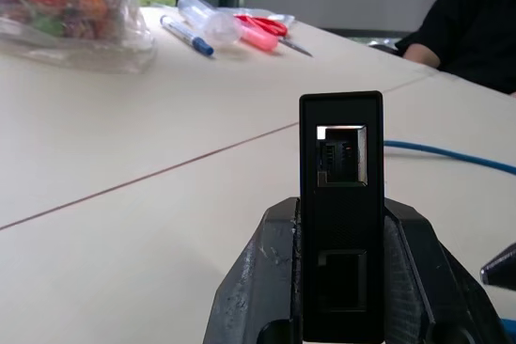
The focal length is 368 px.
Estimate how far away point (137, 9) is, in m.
0.373
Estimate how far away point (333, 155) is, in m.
0.081
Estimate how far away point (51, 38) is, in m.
0.309
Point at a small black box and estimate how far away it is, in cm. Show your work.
Pixel: (340, 227)
Endpoints: (342, 93), (342, 342)
Size in pixels = 342 - 93 = 249 px
Actual size ≈ 5.5 cm
Distance from the camera = focal length × actual size / size in pixels = 368 × 5.5 / 249 = 8.1 cm
